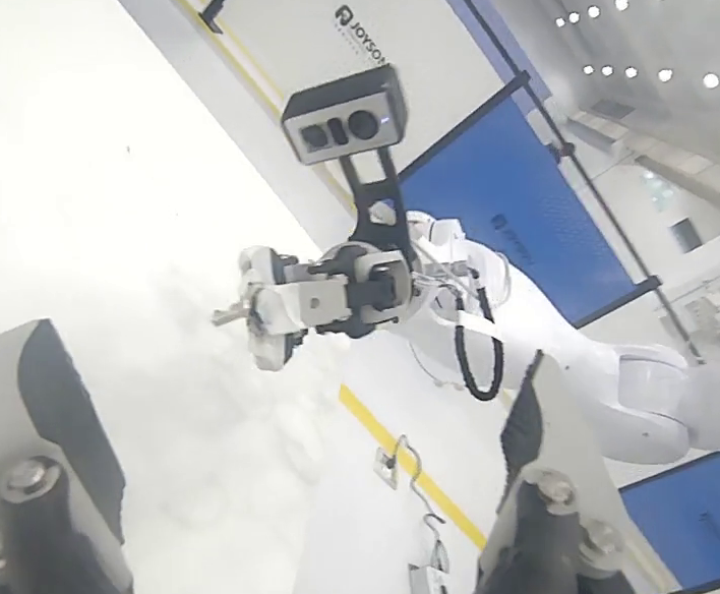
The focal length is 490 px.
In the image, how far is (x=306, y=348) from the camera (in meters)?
0.524

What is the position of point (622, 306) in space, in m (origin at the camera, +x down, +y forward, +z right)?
(0.071, 3.520, 1.821)

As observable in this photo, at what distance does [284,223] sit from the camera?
2.163 ft

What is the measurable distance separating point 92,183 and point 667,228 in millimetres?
7227

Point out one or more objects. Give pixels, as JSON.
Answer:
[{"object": "small silver key", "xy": [227, 314]}]

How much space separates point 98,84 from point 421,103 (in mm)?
2744

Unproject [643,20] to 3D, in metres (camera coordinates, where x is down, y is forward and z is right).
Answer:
(-3.377, 6.353, 3.464)

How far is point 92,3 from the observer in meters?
0.536

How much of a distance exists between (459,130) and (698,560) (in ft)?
14.328

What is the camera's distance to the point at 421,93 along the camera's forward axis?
2952 mm

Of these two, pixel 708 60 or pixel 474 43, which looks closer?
pixel 474 43

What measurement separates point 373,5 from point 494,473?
105.72 inches

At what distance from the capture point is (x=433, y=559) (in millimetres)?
1672

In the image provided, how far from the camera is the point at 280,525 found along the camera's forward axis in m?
0.348

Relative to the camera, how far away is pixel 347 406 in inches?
76.09

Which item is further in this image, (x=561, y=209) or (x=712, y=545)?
(x=712, y=545)

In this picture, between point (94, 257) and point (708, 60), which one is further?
point (708, 60)

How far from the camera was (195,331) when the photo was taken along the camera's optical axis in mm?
385
